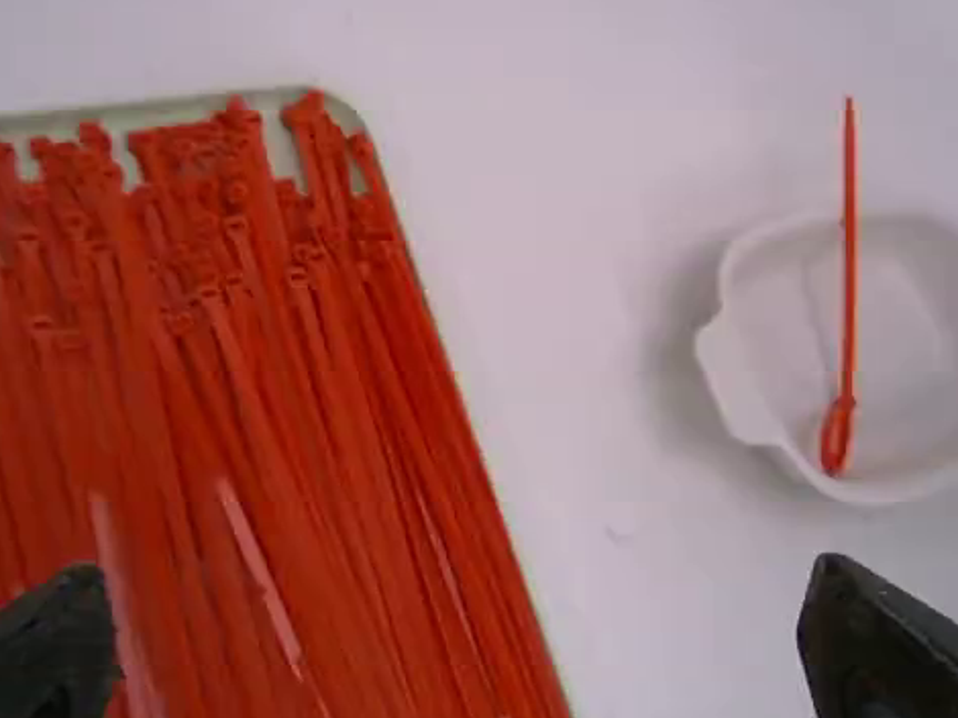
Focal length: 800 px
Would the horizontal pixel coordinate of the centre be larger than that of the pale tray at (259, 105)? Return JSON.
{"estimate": "yes"}
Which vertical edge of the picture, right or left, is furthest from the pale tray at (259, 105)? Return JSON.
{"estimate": "right"}
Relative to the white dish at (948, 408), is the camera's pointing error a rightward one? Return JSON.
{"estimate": "no"}
